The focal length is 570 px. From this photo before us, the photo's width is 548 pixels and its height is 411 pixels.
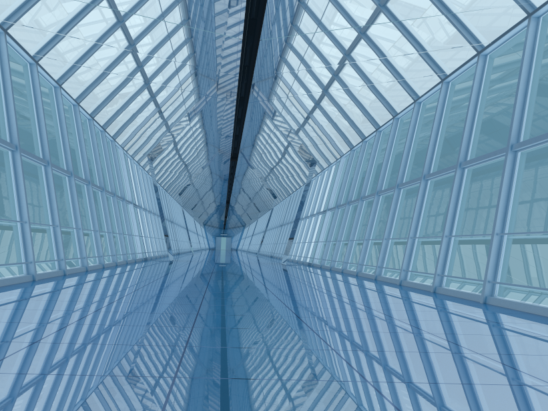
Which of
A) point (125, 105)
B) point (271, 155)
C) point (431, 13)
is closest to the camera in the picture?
point (431, 13)

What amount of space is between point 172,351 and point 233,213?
5400 centimetres

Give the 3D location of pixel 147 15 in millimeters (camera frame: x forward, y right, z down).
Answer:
(7886, -1860, -2722)

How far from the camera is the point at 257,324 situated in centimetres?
551

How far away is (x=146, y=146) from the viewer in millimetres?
21984

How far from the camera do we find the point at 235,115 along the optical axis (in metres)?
13.9

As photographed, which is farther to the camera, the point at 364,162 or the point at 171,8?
the point at 364,162

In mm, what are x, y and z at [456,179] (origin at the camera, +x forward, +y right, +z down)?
(10931, 3405, -515)

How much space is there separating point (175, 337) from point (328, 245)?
18402 millimetres

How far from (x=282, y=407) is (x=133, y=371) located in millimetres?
991

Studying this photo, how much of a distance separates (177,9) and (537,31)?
5.97 meters

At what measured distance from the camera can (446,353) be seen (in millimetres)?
4362

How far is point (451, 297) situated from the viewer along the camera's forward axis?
9739 millimetres

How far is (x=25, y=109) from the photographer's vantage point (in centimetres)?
2966

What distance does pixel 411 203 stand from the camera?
29422mm

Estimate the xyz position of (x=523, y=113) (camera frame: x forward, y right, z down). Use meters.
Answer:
(8.99, 3.93, -1.44)

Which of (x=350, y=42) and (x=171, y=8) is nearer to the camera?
(x=171, y=8)

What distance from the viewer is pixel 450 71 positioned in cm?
1228

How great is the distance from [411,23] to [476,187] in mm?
24946

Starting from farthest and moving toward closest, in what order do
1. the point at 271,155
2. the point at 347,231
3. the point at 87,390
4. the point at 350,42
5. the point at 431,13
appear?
the point at 347,231 > the point at 271,155 > the point at 350,42 > the point at 431,13 > the point at 87,390

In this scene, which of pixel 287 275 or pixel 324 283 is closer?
pixel 324 283

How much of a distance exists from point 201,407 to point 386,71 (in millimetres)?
9677

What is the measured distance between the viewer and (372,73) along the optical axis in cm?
1131
